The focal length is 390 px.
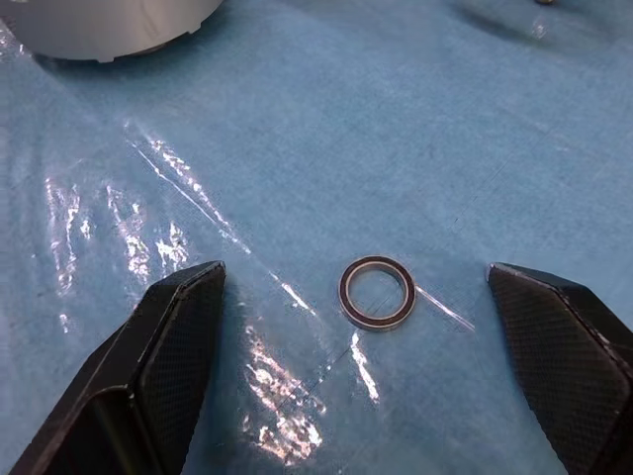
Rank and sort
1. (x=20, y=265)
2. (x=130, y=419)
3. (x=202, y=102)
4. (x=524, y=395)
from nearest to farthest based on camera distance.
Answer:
(x=130, y=419)
(x=524, y=395)
(x=20, y=265)
(x=202, y=102)

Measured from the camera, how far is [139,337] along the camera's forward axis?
66mm

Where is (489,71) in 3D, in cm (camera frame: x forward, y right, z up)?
(14.3, 6.6, 6.1)

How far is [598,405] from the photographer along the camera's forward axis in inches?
2.43

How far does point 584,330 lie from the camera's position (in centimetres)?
6.6

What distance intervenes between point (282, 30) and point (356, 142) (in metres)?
0.068

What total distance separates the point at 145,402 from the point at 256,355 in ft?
0.126

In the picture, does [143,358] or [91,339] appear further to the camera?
[91,339]

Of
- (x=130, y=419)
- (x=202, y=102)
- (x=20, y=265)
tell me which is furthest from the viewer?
(x=202, y=102)

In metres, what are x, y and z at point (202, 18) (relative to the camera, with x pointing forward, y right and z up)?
(0.149, -0.043, 0.084)

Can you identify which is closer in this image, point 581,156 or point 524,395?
point 524,395

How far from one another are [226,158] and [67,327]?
0.218ft

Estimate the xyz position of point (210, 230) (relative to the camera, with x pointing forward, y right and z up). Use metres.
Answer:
(0.114, -0.030, 0.002)

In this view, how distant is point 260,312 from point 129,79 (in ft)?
0.355

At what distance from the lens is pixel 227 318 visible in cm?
10.2

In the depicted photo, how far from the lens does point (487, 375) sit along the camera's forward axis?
92mm

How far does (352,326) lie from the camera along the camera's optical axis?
99 millimetres

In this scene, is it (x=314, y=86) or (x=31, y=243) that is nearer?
(x=31, y=243)

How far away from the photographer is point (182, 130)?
0.134 meters

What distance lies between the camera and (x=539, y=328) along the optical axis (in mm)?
78

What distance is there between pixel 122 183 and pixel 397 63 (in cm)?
10.8

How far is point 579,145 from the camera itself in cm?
12.5
